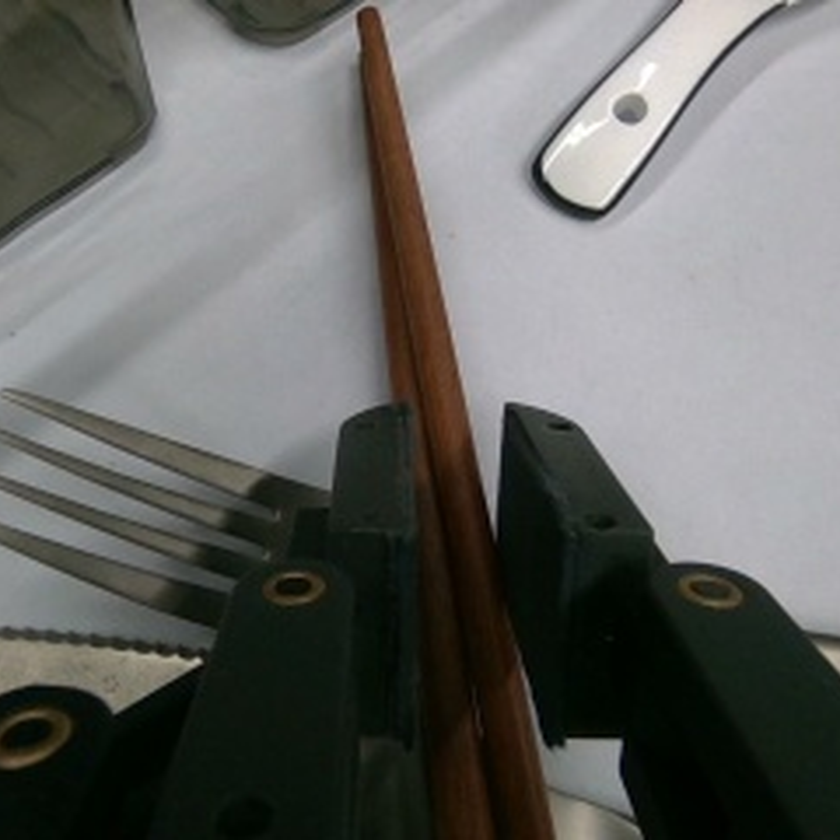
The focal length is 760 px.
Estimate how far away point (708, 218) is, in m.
0.145
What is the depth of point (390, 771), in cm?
8.6
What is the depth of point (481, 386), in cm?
12.7
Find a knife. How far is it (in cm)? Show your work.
Pixel: (596, 152)
Edge pixels: (628, 57), (682, 106)
Size in the image = √((682 - 628)² + (106 - 57)²) = 73 px
True size ≈ 1.4 cm
Depth = focal length × true size / size in the image = 760 × 1.4 / 73 = 14.6 cm
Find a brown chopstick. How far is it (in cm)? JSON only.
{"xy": [421, 341], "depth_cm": 10.6}
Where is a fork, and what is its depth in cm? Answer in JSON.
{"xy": [250, 523], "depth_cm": 11.4}
